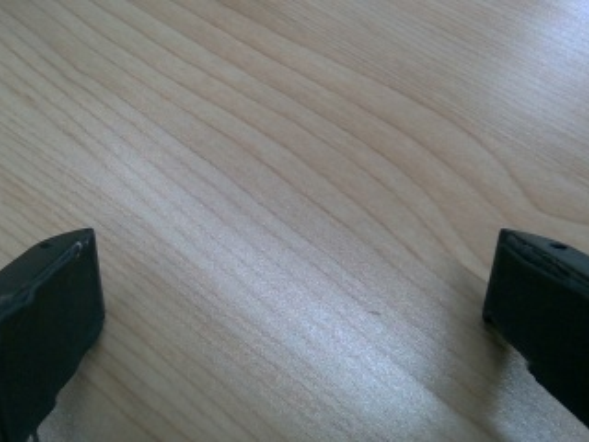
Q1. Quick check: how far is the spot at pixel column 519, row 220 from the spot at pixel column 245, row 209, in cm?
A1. 7.5 centimetres or so.

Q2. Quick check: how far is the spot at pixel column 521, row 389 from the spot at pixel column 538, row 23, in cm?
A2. 13.0 centimetres or so.

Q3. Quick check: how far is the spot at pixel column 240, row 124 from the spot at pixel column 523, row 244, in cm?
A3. 8.2 centimetres or so.

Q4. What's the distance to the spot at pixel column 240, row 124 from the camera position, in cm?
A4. 12.3 centimetres.

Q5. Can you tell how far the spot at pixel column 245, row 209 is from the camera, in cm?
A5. The depth is 11.0 centimetres.

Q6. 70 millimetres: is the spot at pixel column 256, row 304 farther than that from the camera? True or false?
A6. true

